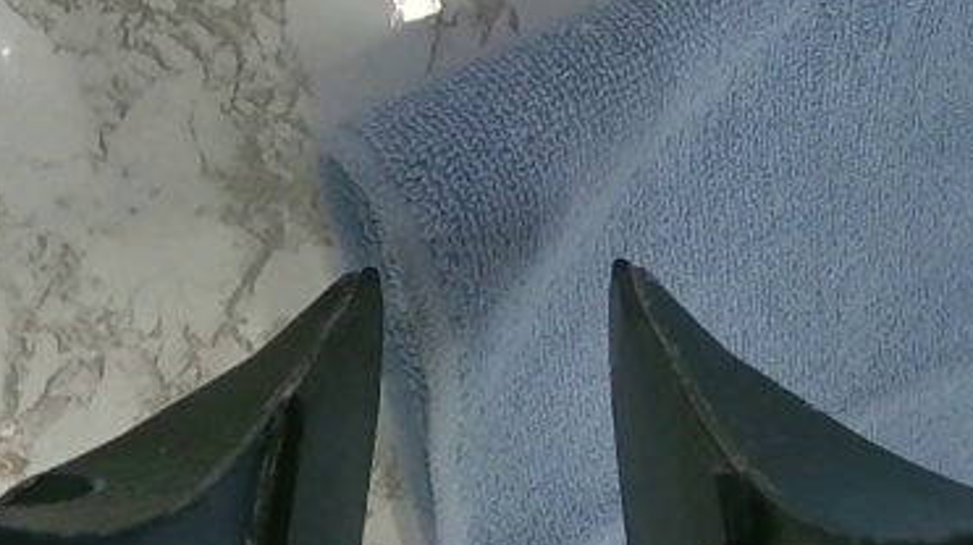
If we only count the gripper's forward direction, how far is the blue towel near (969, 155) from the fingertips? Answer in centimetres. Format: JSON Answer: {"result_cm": 5.4}
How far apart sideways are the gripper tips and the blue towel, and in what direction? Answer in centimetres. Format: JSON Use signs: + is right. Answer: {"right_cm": 9.7}
